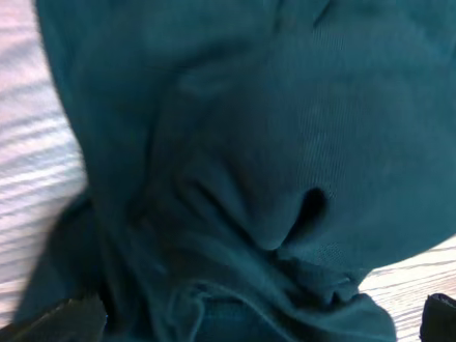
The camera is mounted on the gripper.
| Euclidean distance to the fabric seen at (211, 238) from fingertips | 0.060 m. |
